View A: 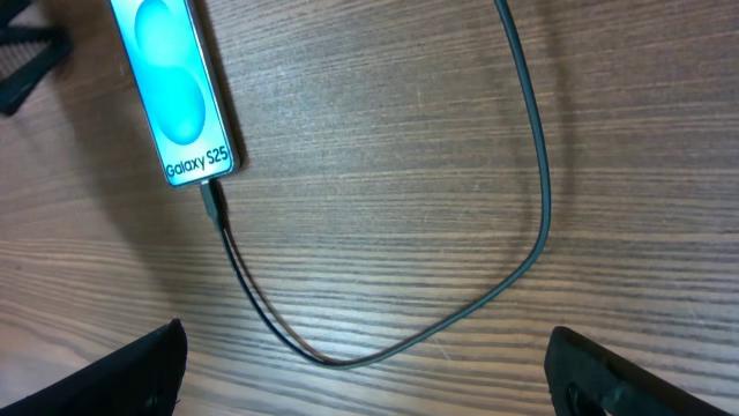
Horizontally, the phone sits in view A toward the left.
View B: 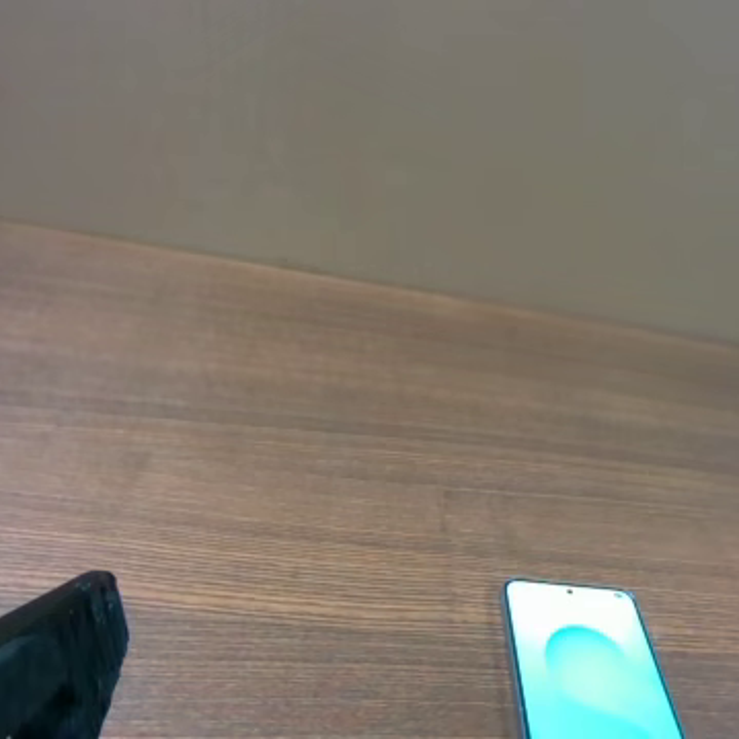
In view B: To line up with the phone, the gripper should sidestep right.
